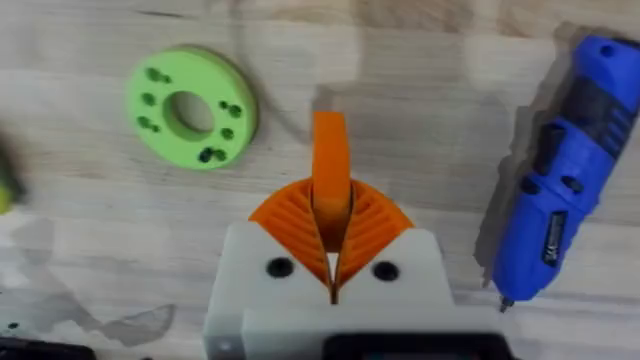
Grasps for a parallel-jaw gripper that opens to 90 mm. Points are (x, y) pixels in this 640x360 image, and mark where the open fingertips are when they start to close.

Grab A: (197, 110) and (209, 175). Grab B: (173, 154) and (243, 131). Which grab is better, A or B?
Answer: A

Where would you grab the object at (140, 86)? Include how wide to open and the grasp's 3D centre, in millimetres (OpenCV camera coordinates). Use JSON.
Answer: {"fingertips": [[138, 48], [193, 104]], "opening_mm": 51, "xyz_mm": [-113, -70, 262]}

